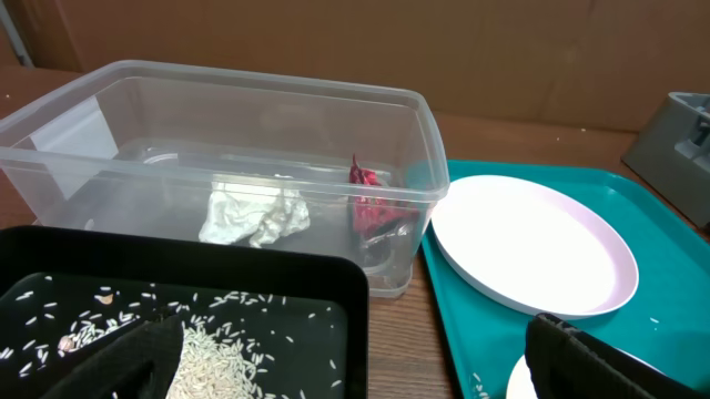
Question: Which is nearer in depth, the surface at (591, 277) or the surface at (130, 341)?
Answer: the surface at (130, 341)

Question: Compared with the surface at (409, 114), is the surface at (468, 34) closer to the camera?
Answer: nope

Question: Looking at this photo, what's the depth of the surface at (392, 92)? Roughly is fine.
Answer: 37 cm

